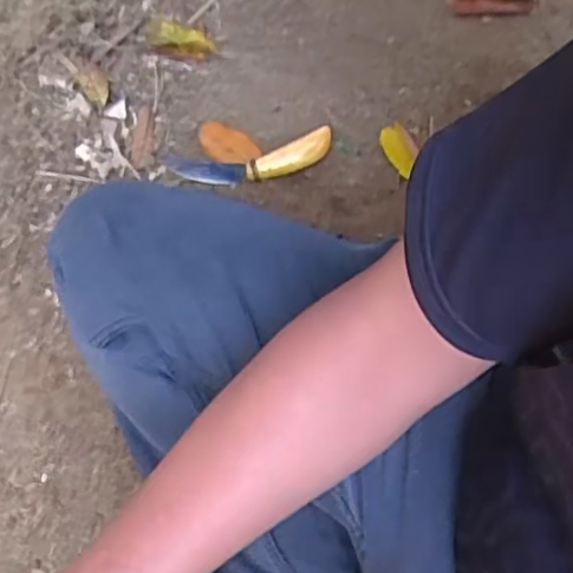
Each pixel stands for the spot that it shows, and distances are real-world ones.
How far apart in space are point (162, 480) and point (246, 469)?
45mm

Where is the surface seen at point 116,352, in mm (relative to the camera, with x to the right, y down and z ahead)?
(-129, 50, 553)

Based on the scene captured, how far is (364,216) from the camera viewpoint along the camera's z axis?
0.904 meters

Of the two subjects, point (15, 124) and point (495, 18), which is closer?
point (15, 124)

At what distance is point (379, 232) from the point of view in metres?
0.902

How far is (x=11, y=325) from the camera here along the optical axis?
2.712 ft

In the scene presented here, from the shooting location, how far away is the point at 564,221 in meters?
0.297

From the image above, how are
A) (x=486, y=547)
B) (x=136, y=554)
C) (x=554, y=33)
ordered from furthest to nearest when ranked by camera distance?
(x=554, y=33) → (x=486, y=547) → (x=136, y=554)

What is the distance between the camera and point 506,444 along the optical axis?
0.427m

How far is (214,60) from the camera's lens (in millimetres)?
992

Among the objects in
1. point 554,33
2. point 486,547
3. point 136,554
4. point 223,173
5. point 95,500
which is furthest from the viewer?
point 554,33

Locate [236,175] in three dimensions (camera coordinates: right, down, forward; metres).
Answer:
(-0.063, -0.139, 0.916)

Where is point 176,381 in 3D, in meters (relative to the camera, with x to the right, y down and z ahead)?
(-0.082, 0.070, 0.549)

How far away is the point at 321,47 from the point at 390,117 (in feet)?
0.494

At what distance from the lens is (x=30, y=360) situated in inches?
31.72

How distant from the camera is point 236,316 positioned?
54.4 centimetres

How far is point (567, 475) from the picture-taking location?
29.0cm

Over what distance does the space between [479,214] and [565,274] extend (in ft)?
0.146

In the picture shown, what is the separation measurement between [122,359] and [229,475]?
214 mm

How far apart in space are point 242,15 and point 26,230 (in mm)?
459

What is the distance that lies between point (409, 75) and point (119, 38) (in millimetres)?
408

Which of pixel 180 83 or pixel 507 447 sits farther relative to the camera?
pixel 180 83

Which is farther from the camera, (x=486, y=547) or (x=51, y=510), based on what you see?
(x=51, y=510)
